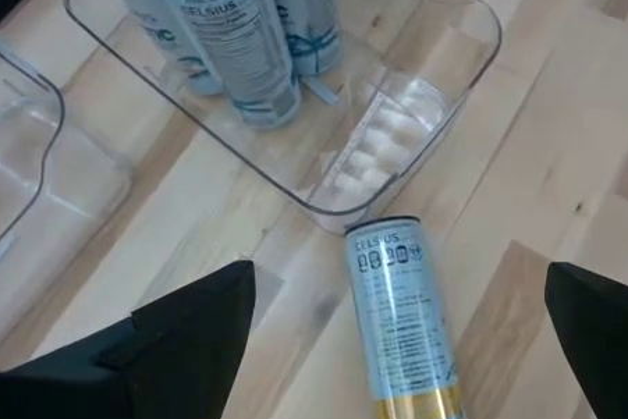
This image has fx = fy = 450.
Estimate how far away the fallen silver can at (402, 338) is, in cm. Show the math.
Real size: about 5.4 cm
Opposite edges: (364, 345), (448, 330)
Size in the image = sqrt((448 - 364)^2 + (345 - 330)^2) = 85 px
Distance = focal length * real size / size in the image = 450 * 5.4 / 85 = 28.6 cm
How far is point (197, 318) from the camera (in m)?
0.077
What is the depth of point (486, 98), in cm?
38.0
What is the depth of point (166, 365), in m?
0.068
